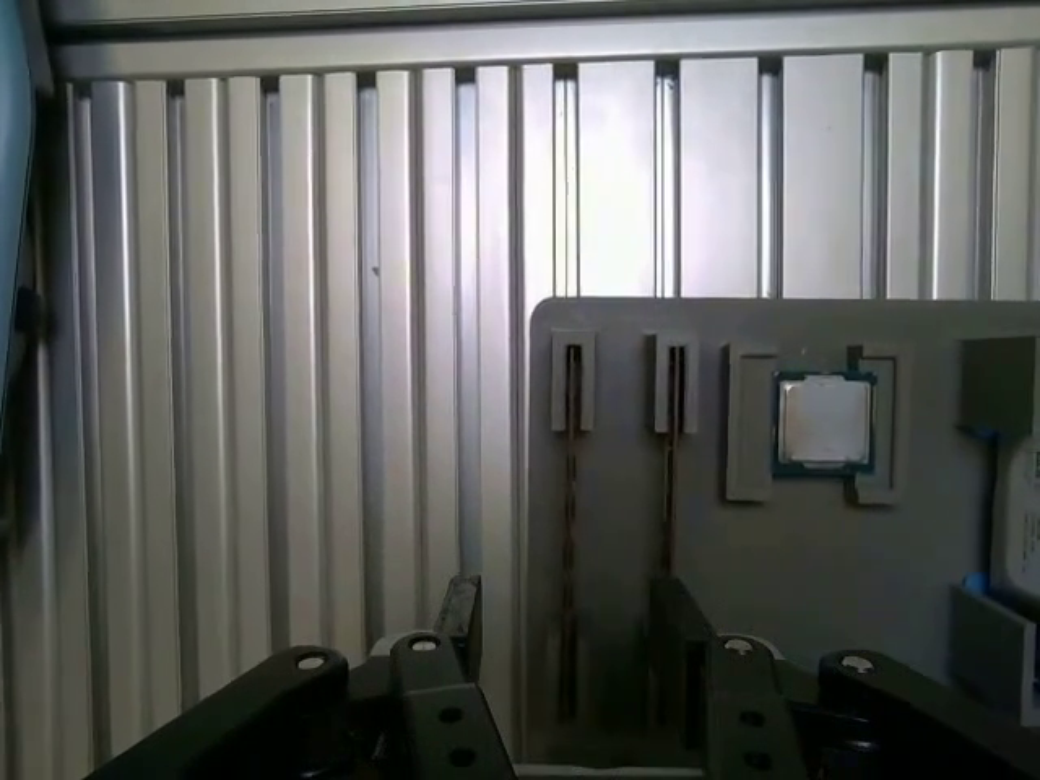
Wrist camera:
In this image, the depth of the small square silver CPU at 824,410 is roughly 0.227 m.
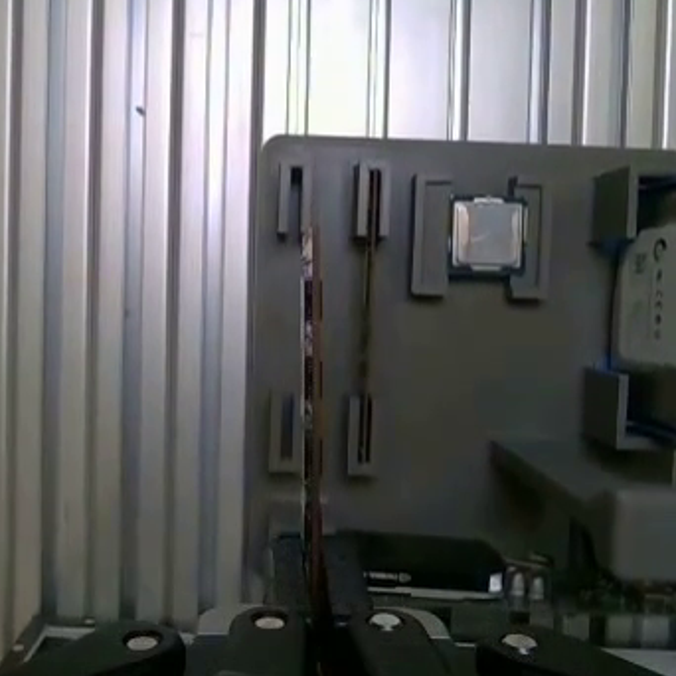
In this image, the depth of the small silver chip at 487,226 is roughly 0.364 m.
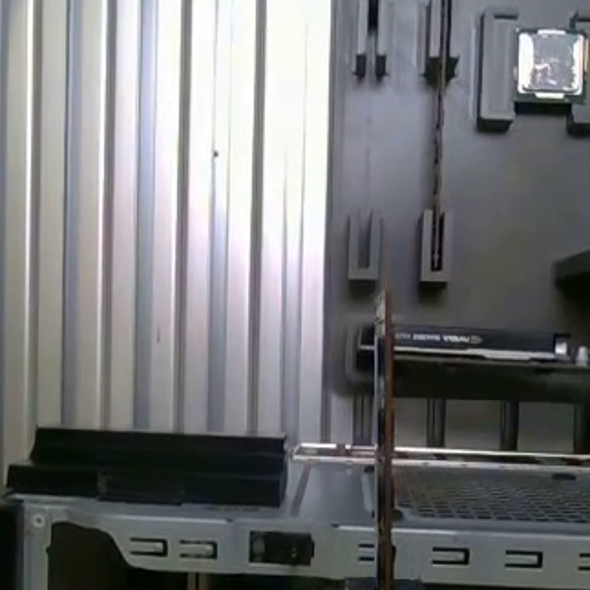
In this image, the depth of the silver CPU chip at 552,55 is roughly 0.360 m.
